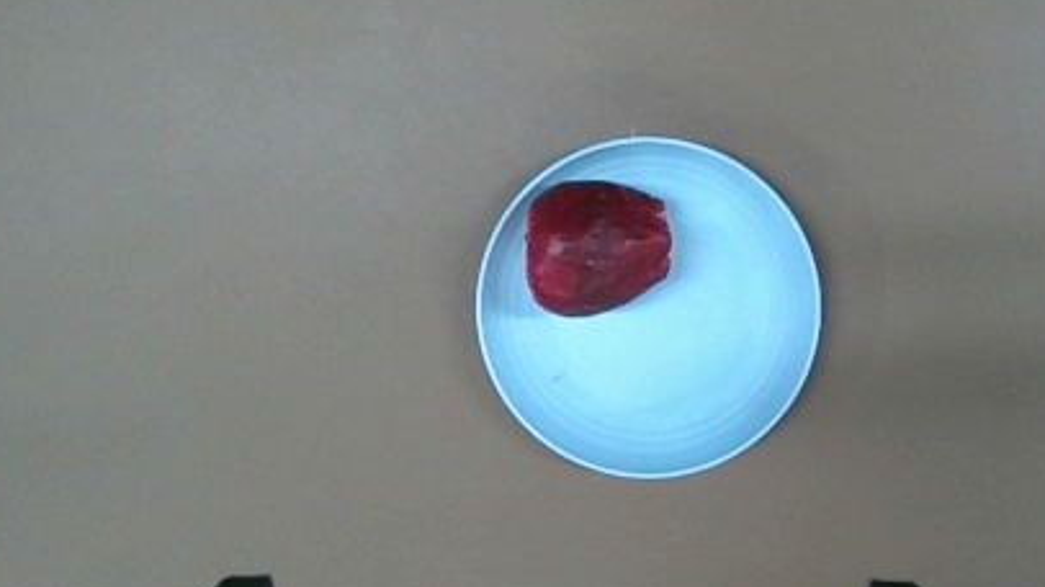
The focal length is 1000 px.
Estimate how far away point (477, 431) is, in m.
0.610
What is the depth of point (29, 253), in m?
0.607
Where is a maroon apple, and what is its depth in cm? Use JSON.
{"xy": [601, 238], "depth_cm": 49.9}
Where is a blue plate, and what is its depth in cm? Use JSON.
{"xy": [657, 387], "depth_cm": 59.6}
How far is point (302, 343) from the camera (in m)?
0.608
